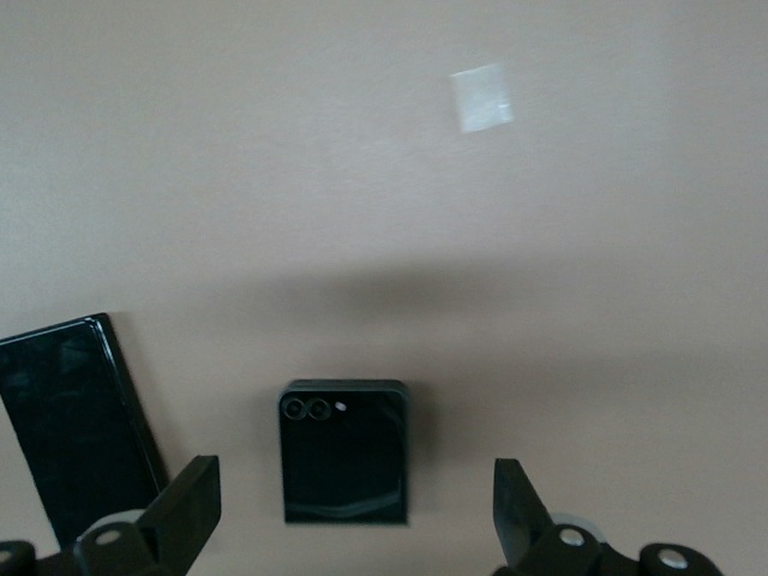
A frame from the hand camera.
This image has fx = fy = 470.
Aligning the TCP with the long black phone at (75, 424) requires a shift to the left.
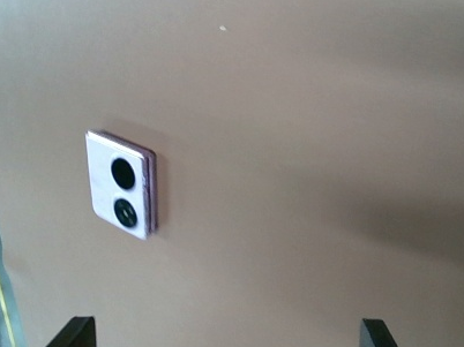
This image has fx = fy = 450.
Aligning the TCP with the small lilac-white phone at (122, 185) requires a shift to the left.
